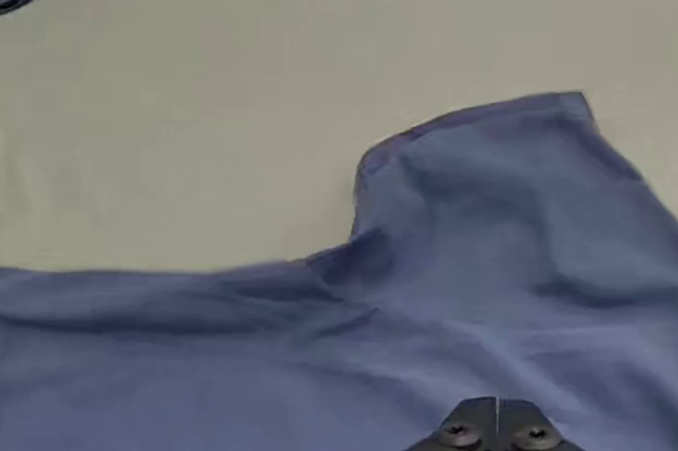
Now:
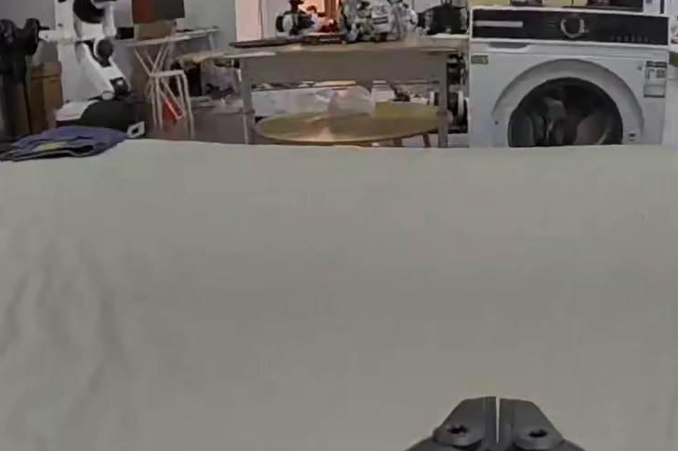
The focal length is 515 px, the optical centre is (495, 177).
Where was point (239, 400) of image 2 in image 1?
[131, 223]
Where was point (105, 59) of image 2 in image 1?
out of view
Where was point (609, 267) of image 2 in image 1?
[565, 40]
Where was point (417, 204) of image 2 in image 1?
out of view
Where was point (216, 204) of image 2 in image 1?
[137, 21]
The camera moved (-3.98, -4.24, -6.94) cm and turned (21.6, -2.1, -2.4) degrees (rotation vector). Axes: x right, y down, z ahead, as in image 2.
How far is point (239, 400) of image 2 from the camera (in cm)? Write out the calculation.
In image 1: (131, 223)
Lens distortion: too large to triangulate
Estimated depth: about 32.9 cm
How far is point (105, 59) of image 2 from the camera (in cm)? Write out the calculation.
In image 1: out of view, so can't triangulate
Estimated depth: about 303.3 cm
